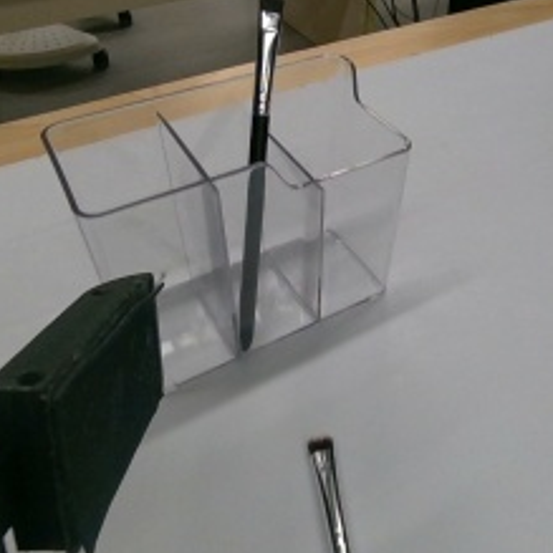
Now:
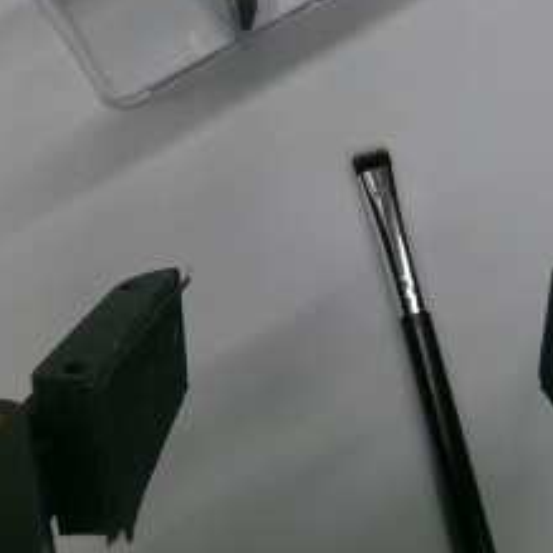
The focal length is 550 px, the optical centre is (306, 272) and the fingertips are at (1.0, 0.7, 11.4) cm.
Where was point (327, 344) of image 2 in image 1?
out of view
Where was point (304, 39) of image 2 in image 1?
[281, 359]
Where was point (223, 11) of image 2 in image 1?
[230, 337]
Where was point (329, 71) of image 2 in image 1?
[297, 381]
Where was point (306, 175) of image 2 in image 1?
[275, 453]
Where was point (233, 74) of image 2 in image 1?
[232, 379]
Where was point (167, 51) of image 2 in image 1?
[193, 361]
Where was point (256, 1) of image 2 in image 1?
[253, 332]
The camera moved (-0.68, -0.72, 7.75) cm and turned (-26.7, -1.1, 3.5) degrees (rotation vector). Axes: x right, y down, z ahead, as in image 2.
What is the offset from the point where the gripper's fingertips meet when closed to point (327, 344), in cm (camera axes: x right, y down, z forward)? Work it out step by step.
In image 1: out of view, so can't triangulate
Depth ≈ 13.5 cm
Right of the camera = (x − centre x) × depth ÷ focal length = (327 − 306) × 13.5 ÷ 550 = 0.5 cm
Down from the camera = (y − centre y) × depth ÷ focal length = (344 − 272) × 13.5 ÷ 550 = 1.8 cm
Offset = (right, down, depth) − fingertips = (0.5, 1.8, 13.5) − (1.0, 0.7, 11.4) = (-0.5, 1.1, 2.1) cm
Between the fingers? no
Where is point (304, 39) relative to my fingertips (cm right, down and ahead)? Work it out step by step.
In image 1: (281, 359)
Lens distortion: small
Corrected for the turn = (281, 359) rotated by (26.7, 1.1, -3.5) degrees = (288, 98)
Disparity in y = 98 − 39 = 59 px
Pixels from centre = 98 − 272 = -174 px
Depth = (focal length × move down − pixels from centre × move ahead) ÷ disparity = (550 × (-0.72) − (-174) × 7.75) ÷ 59 = (-396 − (-1348.5)) ÷ 59 = 952.5 ÷ 59 = 16.1 cm
Right of the camera = (x − centre x) × depth ÷ focal length = (304 − 306) × 16.1 ÷ 550 = -0.1 cm
Down from the camera = (y − centre y) × depth ÷ focal length = (39 − 272) × 16.1 ÷ 550 = -6.8 cm
Offset = (right, down, depth) − fingertips = (-0.1, -6.8, 16.1) − (1.0, 0.7, 11.4) = (-1.1, -7.5, 4.7) cm
Between the fingers? no
